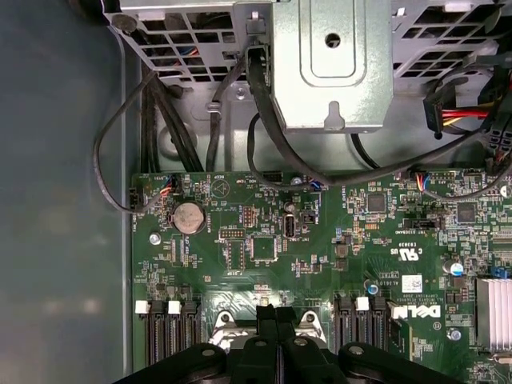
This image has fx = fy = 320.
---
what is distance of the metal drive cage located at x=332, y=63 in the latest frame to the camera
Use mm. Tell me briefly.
127 millimetres, roughly.
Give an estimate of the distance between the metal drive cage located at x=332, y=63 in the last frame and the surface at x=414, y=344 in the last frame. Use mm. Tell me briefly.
Estimated: 184 millimetres.
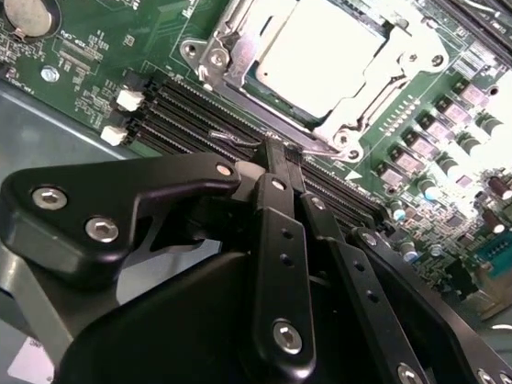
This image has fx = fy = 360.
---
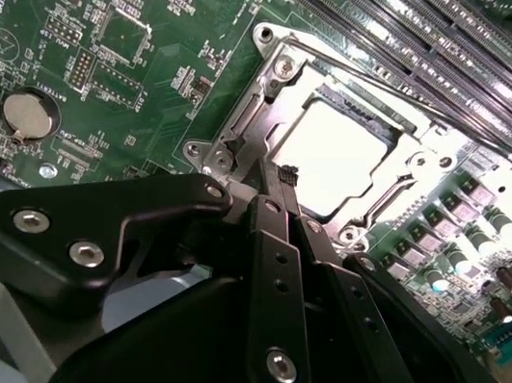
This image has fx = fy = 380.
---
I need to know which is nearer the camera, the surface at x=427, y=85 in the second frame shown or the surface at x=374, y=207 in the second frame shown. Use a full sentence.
That would be the surface at x=427, y=85 in the second frame shown.
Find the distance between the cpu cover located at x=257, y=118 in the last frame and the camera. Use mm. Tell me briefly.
About 154 millimetres from the camera.
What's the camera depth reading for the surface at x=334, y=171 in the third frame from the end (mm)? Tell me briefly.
208 millimetres.
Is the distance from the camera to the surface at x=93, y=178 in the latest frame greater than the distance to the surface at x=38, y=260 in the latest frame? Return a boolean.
True
